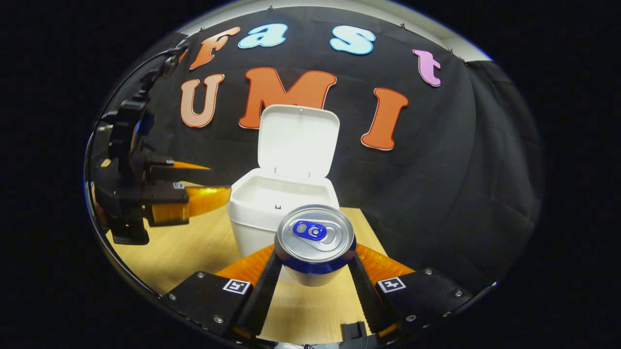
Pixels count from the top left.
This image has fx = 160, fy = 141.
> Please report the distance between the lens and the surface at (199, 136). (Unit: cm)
Approx. 60.6 cm.
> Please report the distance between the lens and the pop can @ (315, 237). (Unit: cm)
Approx. 10.4 cm.
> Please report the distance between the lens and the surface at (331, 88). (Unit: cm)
Approx. 47.9 cm.
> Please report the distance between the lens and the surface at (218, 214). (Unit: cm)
Approx. 58.3 cm.
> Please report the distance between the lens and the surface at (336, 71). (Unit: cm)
Approx. 43.7 cm.
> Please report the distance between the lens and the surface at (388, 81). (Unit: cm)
Approx. 43.2 cm.
